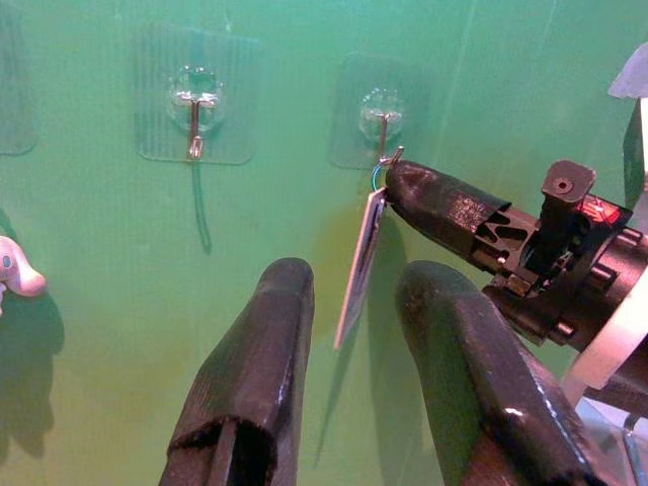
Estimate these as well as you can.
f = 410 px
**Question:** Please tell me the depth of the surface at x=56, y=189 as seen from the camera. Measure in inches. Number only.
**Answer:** 6.8

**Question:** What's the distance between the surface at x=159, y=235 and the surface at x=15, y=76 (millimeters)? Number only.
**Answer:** 81

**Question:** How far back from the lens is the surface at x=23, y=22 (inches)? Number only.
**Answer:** 5.9

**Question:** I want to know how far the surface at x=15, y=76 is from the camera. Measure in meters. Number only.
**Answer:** 0.154

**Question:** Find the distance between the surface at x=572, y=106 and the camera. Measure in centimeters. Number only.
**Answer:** 25.0

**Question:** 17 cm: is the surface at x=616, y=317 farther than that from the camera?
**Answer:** no

